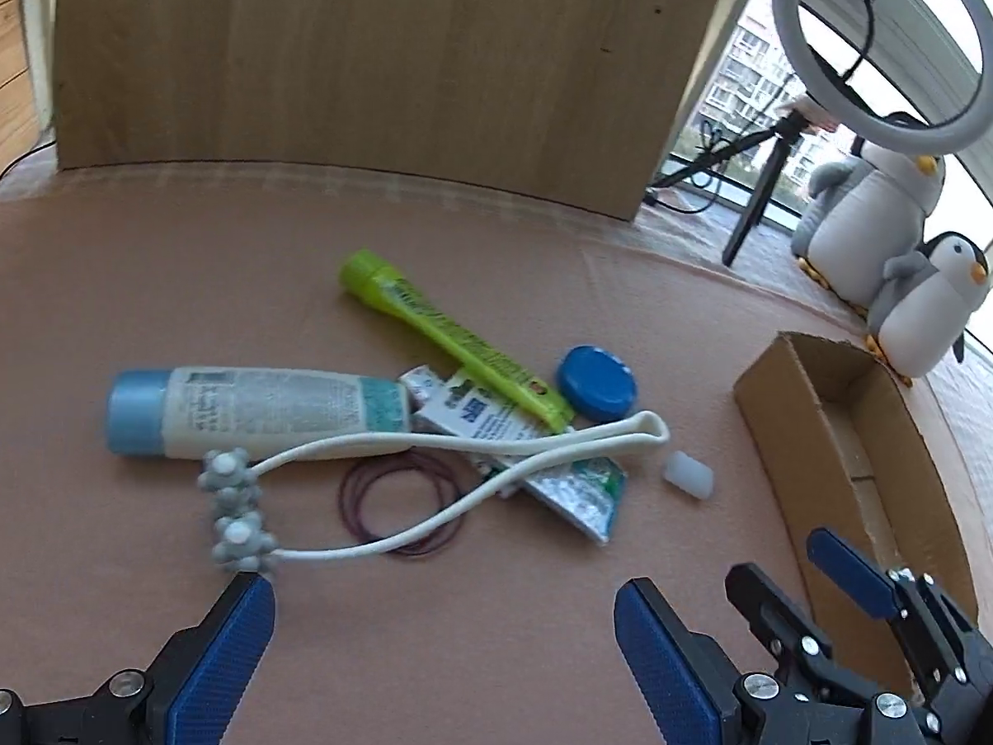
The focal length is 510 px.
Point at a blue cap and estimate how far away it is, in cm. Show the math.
Pixel: (595, 380)
Endpoints: (561, 363), (633, 406)
Size in the image = √((633 - 561)² + (406 - 363)²) = 84 px
True size ≈ 4.9 cm
Depth = focal length · true size / size in the image = 510 · 4.9 / 84 = 29.8 cm
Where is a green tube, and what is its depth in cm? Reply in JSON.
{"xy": [366, 272], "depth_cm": 27.1}
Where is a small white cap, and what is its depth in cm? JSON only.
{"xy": [687, 473], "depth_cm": 26.6}
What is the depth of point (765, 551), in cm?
26.3
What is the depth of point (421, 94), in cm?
33.2
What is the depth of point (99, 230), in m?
0.284
